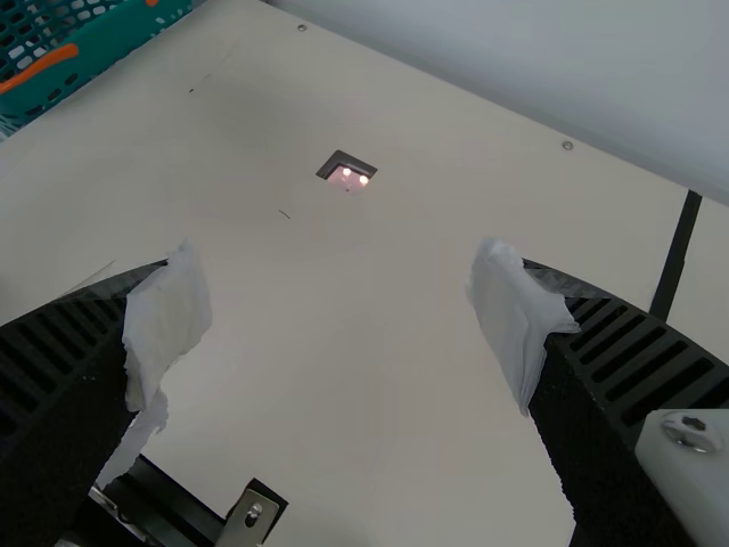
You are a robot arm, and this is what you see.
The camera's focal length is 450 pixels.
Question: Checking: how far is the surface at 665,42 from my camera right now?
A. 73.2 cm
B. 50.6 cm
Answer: B

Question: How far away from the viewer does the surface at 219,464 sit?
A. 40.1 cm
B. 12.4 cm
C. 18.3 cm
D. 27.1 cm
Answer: A

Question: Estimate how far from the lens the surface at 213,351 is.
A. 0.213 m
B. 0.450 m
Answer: B

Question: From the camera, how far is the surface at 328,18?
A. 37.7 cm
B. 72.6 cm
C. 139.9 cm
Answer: B

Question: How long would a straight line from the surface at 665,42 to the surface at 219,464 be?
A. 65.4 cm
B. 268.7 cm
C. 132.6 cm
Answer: A

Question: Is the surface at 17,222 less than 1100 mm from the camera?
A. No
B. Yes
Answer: B

